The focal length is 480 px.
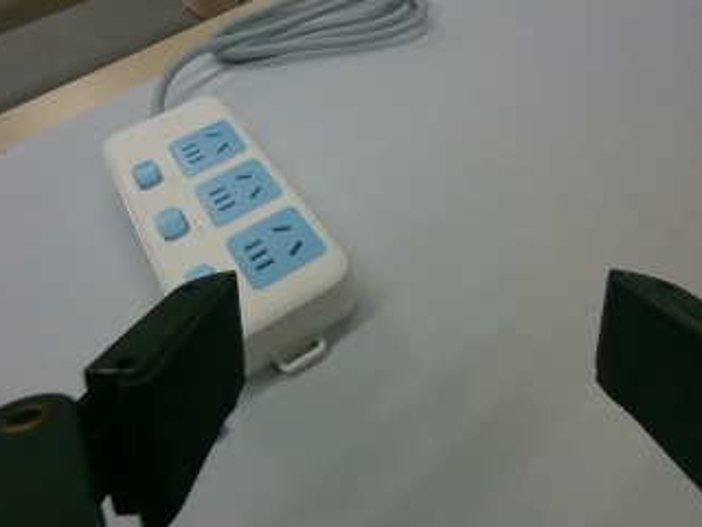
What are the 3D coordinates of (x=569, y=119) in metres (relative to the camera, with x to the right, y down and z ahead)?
(0.130, -0.086, 0.275)

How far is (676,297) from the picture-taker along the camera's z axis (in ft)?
0.260

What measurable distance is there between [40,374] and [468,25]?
1.154ft

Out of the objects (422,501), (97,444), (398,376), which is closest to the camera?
(97,444)

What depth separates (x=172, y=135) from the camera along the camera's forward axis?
266mm

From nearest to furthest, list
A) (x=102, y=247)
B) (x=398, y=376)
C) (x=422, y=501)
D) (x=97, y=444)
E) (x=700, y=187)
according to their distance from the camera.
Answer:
(x=97, y=444) → (x=422, y=501) → (x=398, y=376) → (x=700, y=187) → (x=102, y=247)

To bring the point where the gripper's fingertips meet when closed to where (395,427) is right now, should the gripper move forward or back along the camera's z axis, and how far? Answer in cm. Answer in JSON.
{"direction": "forward", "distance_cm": 6.9}

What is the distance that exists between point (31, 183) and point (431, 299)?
26.2 centimetres

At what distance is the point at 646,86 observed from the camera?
0.934 ft

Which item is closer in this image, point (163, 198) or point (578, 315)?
point (578, 315)

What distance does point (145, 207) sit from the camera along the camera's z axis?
0.234 m

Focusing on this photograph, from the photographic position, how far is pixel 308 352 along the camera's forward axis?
0.203 metres

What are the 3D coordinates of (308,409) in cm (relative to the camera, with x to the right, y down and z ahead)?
(-1.7, 5.8, 19.1)

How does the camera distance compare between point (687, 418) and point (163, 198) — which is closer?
point (687, 418)

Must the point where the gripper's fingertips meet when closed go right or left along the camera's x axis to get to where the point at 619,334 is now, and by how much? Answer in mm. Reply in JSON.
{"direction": "right", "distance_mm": 34}

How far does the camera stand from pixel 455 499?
16.3cm

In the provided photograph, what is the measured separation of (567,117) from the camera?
0.277 m

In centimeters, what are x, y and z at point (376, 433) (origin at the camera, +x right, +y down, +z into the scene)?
(1.0, 6.5, 18.1)

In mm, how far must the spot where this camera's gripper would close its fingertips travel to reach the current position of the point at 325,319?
94

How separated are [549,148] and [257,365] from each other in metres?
0.196

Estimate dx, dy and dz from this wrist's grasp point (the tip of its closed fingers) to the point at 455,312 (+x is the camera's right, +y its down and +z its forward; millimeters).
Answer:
(29, 14, 95)

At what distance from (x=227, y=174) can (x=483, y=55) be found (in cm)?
20.6

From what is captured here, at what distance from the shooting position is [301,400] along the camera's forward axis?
0.638 feet

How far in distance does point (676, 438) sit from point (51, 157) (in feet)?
1.200

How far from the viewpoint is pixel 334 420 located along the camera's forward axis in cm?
18.7

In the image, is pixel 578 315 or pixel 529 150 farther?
pixel 529 150
